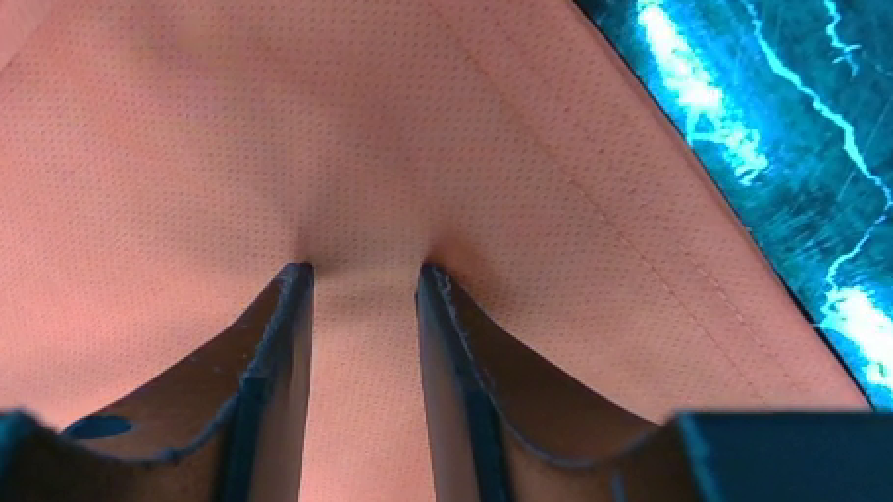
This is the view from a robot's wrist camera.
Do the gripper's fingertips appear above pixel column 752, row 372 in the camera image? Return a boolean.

True

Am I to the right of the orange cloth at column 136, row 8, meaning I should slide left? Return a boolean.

True

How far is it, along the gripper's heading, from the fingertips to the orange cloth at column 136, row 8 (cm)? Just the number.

2.6

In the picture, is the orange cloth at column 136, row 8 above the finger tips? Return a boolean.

True

